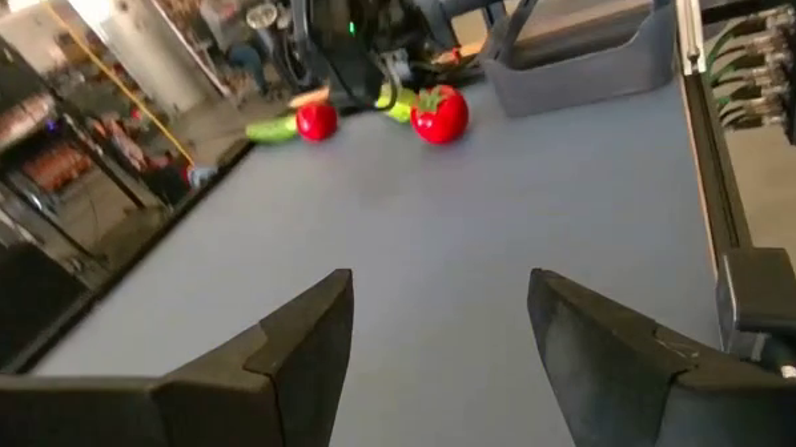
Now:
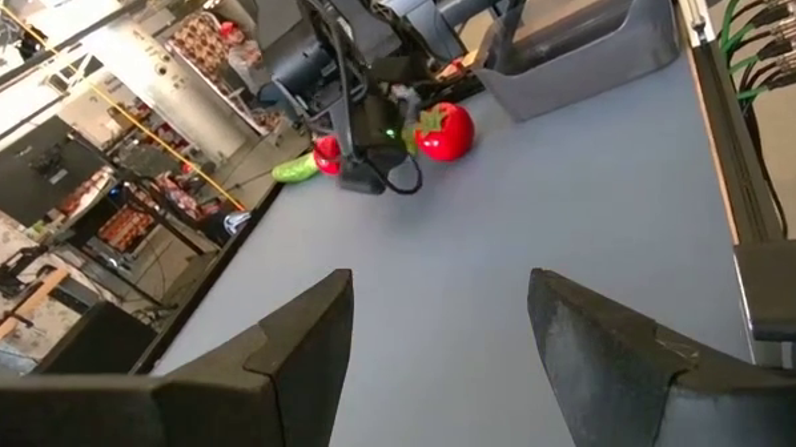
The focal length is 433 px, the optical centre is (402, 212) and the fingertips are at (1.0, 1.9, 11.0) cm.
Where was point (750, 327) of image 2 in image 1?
[734, 319]
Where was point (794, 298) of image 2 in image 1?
[777, 297]
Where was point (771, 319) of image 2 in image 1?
[757, 315]
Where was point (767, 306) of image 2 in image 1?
[754, 303]
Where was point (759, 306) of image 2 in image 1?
[747, 303]
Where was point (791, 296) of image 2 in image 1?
[775, 295]
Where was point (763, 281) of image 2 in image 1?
[751, 280]
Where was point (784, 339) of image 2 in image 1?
[762, 331]
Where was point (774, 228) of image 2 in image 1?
[744, 234]
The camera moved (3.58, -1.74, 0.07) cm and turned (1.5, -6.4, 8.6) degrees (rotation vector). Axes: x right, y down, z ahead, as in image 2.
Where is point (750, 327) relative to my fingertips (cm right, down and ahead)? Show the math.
In image 1: (734, 319)
Lens distortion: small
Corrected for the turn = (734, 319) rotated by (-1.5, 6.4, -8.6) degrees = (836, 282)
Parallax in x = 836 - 750 = 86 px
Pixels from centre = 836 - 402 = 434 px
Depth = (focal length * move right - pixels from centre * move ahead) / parallax = (433 * 3.58 - 434 * 0.07) / 86 = (1550.14 - 30.38) / 86 = 1519.76 / 86 = 17.7 cm
Right of the camera ~ 14.4 cm
Down from the camera ~ 4.8 cm
Offset = (right, down, depth) - fingertips = (14.4, 4.8, 17.7) - (1.0, 1.9, 11.0) = (13.4, 2.9, 6.7) cm
Between the fingers? no
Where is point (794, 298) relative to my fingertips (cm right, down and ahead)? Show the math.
In image 1: (777, 297)
Lens distortion: small
Corrected for the turn = (777, 297) rotated by (-1.5, 6.4, -8.6) degrees = (884, 251)
Parallax in x = 884 - 794 = 90 px
Pixels from centre = 884 - 402 = 482 px
Depth = (focal length * move right - pixels from centre * move ahead) / parallax = (433 * 3.58 - 482 * 0.07) / 90 = (1550.14 - 33.74) / 90 = 1516.4 / 90 = 16.8 cm
Right of the camera ~ 15.4 cm
Down from the camera ~ 3.4 cm
Offset = (right, down, depth) - fingertips = (15.4, 3.4, 16.8) - (1.0, 1.9, 11.0) = (14.4, 1.5, 5.8) cm
Between the fingers? no
